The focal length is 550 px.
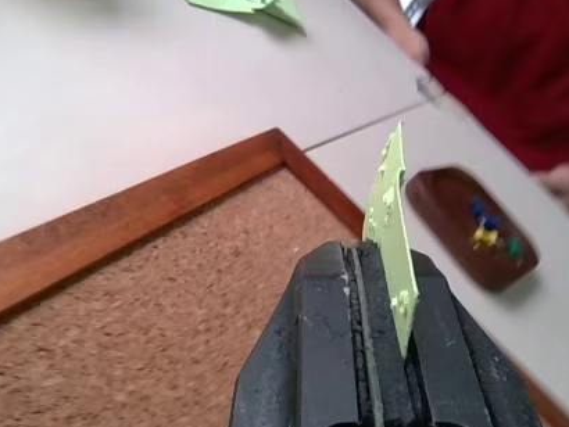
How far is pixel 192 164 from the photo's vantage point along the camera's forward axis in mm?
216

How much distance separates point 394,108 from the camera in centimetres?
42.9

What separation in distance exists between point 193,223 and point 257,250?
0.085 feet

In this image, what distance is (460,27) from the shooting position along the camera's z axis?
0.767 m

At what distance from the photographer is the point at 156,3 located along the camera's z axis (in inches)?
12.65

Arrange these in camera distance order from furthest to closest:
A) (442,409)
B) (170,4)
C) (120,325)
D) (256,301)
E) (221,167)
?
(170,4), (221,167), (256,301), (120,325), (442,409)

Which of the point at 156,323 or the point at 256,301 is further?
the point at 256,301

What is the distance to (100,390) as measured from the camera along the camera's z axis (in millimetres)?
138

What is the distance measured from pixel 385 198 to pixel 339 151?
0.241 m

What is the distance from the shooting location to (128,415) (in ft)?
0.451

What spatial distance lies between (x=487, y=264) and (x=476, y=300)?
28 millimetres

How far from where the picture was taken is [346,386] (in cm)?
6.1

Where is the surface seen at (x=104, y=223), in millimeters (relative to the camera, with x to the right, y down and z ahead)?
(-56, 3, 172)

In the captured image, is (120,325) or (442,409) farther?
(120,325)

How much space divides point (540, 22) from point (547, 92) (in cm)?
9.6

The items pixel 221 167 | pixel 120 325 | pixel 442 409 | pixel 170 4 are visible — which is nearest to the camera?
pixel 442 409

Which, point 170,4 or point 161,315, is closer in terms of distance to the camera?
point 161,315

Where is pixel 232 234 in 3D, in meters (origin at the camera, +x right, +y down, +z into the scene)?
(-0.019, 0.008, 0.203)

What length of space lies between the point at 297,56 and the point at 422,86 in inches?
7.60

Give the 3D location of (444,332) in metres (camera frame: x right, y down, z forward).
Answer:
(0.021, 0.015, 0.069)

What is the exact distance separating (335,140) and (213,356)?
0.652 feet

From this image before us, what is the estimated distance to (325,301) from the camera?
0.237ft

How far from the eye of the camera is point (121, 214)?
178mm
